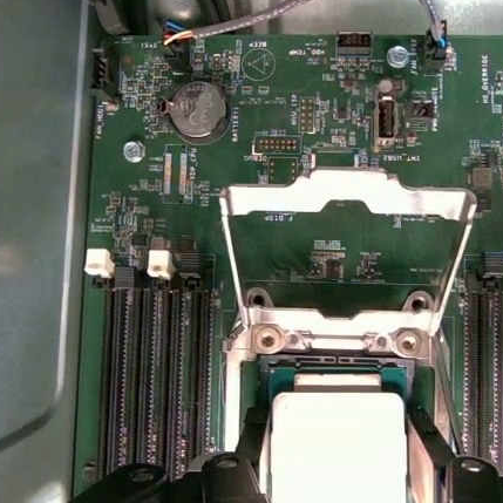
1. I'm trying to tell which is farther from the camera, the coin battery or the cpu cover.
the coin battery
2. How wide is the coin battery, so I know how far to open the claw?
around 2.1 cm
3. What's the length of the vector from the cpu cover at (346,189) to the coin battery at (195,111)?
around 8.0 cm
